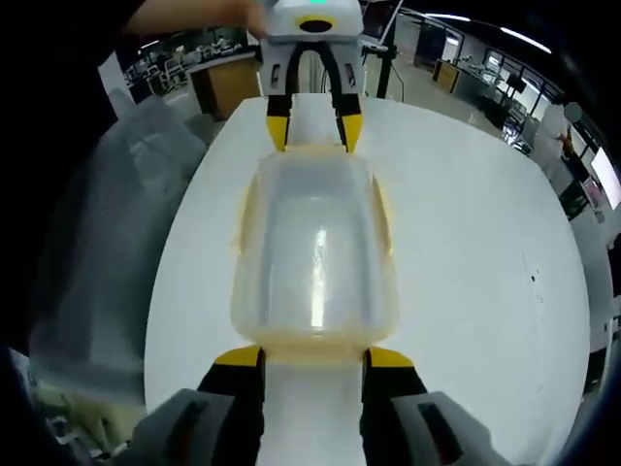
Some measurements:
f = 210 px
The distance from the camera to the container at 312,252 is 21.2 centimeters.
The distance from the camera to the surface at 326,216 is 22.3 centimeters.
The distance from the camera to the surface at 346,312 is 18.4 centimeters.
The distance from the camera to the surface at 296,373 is 16.6 centimeters.
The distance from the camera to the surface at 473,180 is 28.8 centimeters.
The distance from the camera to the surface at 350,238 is 21.1 centimeters.
